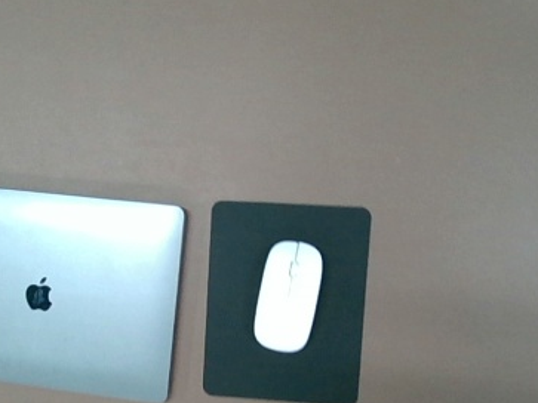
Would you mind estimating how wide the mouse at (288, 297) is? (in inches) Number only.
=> 2.3
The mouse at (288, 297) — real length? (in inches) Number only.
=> 4.5
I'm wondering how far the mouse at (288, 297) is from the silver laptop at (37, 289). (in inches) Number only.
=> 10.7
